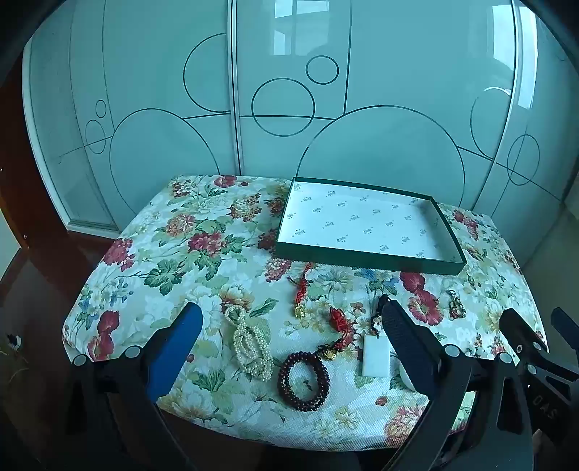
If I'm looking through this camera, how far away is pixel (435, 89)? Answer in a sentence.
It's about 34.3 cm away.
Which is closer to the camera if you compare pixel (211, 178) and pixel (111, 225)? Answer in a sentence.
Pixel (211, 178) is in front.
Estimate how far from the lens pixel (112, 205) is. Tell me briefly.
75.4 cm or so.
